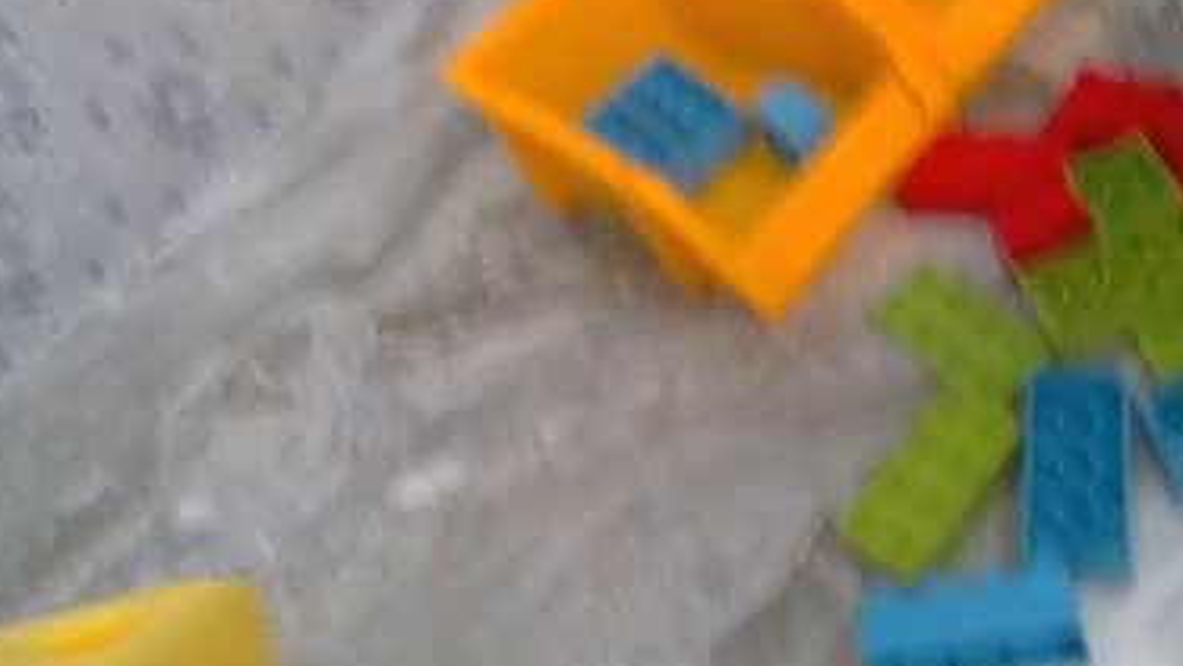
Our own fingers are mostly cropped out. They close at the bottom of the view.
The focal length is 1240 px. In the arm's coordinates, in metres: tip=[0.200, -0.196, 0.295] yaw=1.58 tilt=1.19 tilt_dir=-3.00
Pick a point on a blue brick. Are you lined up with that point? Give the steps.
Blue brick: at (667, 118)
Where the gripper would land if it went straight down: below the image
Error right in the image ~ -0.132 m
Error up in the image ~ 0.339 m
Image right, in the arm's axes = (cos(yaw), sin(yaw)) = (cos(1.58), sin(1.58)) = (-0.009, 1.000)
Image up, in the arm's axes = (-sin(yaw), cos(yaw)) = (-1.000, -0.009)
Move = error right * image right + error up * image up = -0.132 * (-0.009, 1.000) + 0.339 * (-1.000, -0.009) = (-0.338, -0.135) m
Goal = tip + move = (0.200, -0.196) + (-0.338, -0.135) = (-0.138, -0.331) m
Distance to move = sqrt((-0.338)**2 + (-0.135)**2) = 0.364 m
Lined up (within 0.02 m)? 0.364 >= 0.02, so no
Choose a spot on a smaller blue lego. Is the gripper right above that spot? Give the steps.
Smaller blue lego: at (947, 632)
Where the gripper would land if it went straight down: below the image
Error right in the image ~ -0.033 m
Error up in the image ~ 0.102 m
Image right, in the arm's axes = (cos(yaw), sin(yaw)) = (cos(1.58), sin(1.58)) = (-0.009, 1.000)
Image up, in the arm's axes = (-sin(yaw), cos(yaw)) = (-1.000, -0.009)
Move = error right * image right + error up * image up = -0.033 * (-0.009, 1.000) + 0.102 * (-1.000, -0.009) = (-0.102, -0.034) m
Goal = tip + move = (0.200, -0.196) + (-0.102, -0.034) = (0.098, -0.230) m
Distance to move = sqrt((-0.102)**2 + (-0.034)**2) = 0.108 m
Lined up (within 0.02 m)? 0.108 >= 0.02, so no
